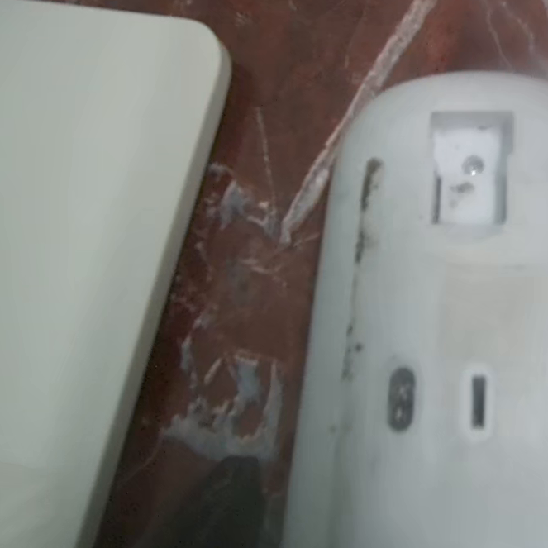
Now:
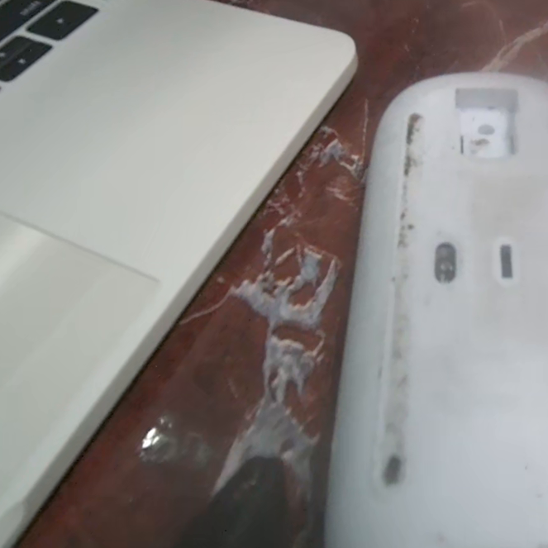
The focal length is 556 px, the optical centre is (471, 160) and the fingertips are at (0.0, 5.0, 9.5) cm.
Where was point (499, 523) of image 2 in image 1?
out of view
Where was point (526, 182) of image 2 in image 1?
[514, 275]
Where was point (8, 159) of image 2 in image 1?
out of view
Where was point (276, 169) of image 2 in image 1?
[168, 263]
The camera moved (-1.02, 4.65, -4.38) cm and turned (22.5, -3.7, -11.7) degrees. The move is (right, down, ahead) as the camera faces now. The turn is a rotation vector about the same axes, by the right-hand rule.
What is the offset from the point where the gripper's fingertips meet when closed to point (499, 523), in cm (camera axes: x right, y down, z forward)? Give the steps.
Match in image 1: out of view, so can't triangulate
Estimated depth ≈ 7.6 cm
Right of the camera ≈ 0.4 cm
Down from the camera ≈ 4.6 cm
Offset = (right, down, depth) − fingertips = (0.4, 4.6, 7.6) − (0.0, 5.0, 9.5) = (0.4, -0.4, -1.9) cm
Between the fingers? maybe
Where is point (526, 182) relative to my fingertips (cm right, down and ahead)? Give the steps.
Match in image 1: (514, 275)
Lens distortion: small
Without the rotation = (514, 275) rotated by (-22.5, 3.7, 11.7) degrees = (508, 550)
Shift in y = 550 − 182 = 368 px
Pixels from centre = 550 − 160 = 390 px
Depth = (focal length × move down − pixels from centre × move ahead) ÷ shift = (556 × 4.65 − 390 × (-4.38)) ÷ 368 = (2585.4 − (-1708.2)) ÷ 368 = 4293.6 ÷ 368 = 11.7 cm
Right of the camera = (x − centre x) × depth ÷ focal length = (526 − 471) × 11.7 ÷ 556 = 1.2 cm
Down from the camera = (y − centre y) × depth ÷ focal length = (182 − 160) × 11.7 ÷ 556 = 0.5 cm
Offset = (right, down, depth) − fingertips = (1.2, 0.5, 11.7) − (0.0, 5.0, 9.5) = (1.2, -4.5, 2.2) cm
Between the fingers? no
